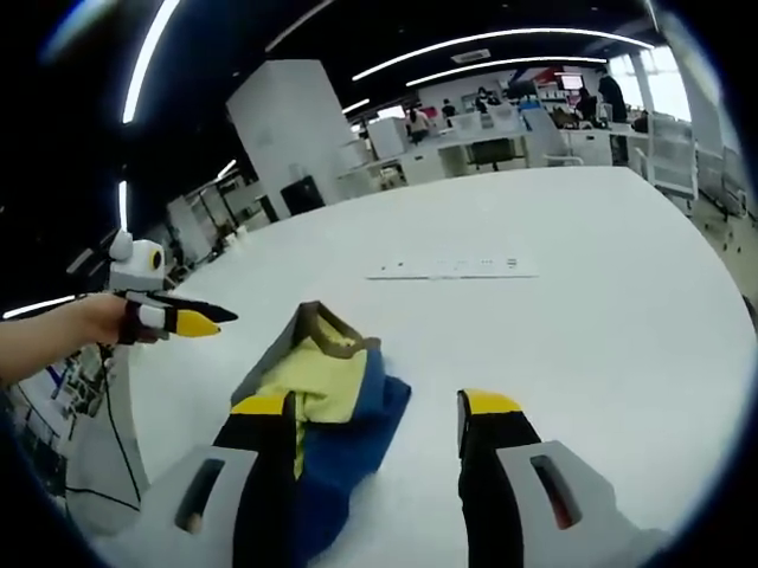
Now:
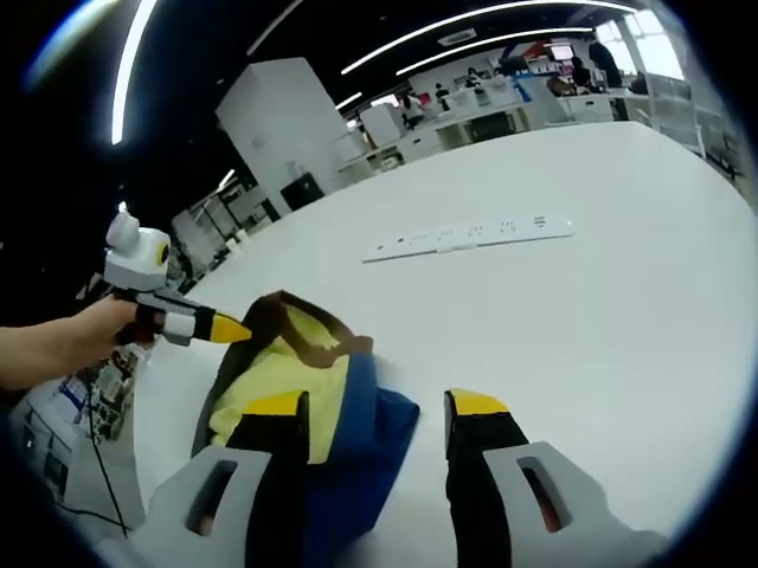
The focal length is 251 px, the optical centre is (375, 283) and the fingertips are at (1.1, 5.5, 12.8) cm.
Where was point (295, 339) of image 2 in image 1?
[320, 338]
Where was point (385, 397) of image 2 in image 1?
[389, 380]
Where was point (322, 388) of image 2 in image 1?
[344, 373]
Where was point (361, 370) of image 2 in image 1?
[374, 361]
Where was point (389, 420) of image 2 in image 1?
[392, 396]
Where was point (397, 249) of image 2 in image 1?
[399, 271]
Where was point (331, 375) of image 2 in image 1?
[352, 363]
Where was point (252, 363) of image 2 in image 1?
[289, 354]
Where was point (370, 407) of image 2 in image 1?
[379, 386]
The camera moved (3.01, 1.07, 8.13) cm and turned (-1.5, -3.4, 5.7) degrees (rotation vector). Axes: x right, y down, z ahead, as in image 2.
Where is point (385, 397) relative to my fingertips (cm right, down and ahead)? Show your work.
In image 1: (389, 380)
Lens distortion: small
With the camera's turn undone = (389, 380) rotated by (1.5, 3.4, -5.7) degrees = (413, 371)
Disparity in x = 413 − 385 = 28 px
Pixels from centre = 413 − 375 = 38 px
Depth = (focal length × move right − pixels from centre × move ahead) ÷ disparity = (251 × 3.01 − 38 × 8.13) ÷ 28 = (755.51 − 308.94) ÷ 28 = 446.57 ÷ 28 = 15.9 cm
Right of the camera ≈ 0.7 cm
Down from the camera ≈ 7.8 cm
Offset = (right, down, depth) − fingertips = (0.7, 7.8, 15.9) − (1.1, 5.5, 12.8) = (-0.4, 2.3, 3.1) cm
Is that point where the fingertips would close? no
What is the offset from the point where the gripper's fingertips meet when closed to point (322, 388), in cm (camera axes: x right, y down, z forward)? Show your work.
In image 1: (344, 373)
Lens distortion: small
With the camera's turn undone = (344, 373) rotated by (1.5, 3.4, -5.7) degrees = (368, 367)
Disparity in x = 368 − 322 = 46 px
Pixels from centre = 368 − 375 = -7 px
Depth = (focal length × move right − pixels from centre × move ahead) ÷ disparity = (251 × 3.01 − (-7) × 8.13) ÷ 46 = (755.51 − (-56.91)) ÷ 46 = 812.42 ÷ 46 = 17.7 cm
Right of the camera ≈ -4.0 cm
Down from the camera ≈ 8.1 cm
Offset = (right, down, depth) − fingertips = (-4.0, 8.1, 17.7) − (1.1, 5.5, 12.8) = (-5.1, 2.6, 4.9) cm
Is that point where the fingertips would close? no
